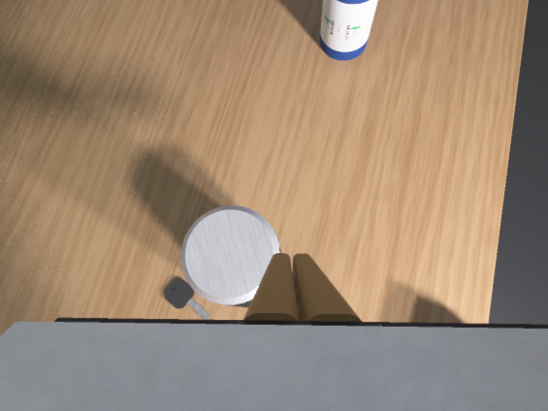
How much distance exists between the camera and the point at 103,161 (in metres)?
0.410

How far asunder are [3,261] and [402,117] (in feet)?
1.415

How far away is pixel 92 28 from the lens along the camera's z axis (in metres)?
0.457

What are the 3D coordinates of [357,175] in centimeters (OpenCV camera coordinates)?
(8.3, -3.0, 39.0)

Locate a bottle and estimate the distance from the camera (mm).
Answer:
(348, 12), 357 mm

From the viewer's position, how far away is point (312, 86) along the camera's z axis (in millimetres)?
419

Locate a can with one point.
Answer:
(228, 254)

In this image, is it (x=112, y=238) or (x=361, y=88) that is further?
(x=361, y=88)

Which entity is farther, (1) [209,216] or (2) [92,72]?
(2) [92,72]

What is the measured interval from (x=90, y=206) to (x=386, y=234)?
0.977 ft

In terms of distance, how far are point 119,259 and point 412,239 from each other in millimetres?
284

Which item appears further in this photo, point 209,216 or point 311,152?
point 311,152

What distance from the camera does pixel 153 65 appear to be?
43.8cm

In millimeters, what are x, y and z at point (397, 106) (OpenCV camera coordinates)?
(128, -104, 408)

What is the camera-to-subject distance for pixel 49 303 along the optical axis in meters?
0.373

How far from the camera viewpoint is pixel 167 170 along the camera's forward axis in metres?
0.403

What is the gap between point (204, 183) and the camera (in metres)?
0.397

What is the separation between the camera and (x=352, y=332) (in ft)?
0.295

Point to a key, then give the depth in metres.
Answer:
[183, 297], 0.364 metres

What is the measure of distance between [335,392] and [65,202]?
0.401 m
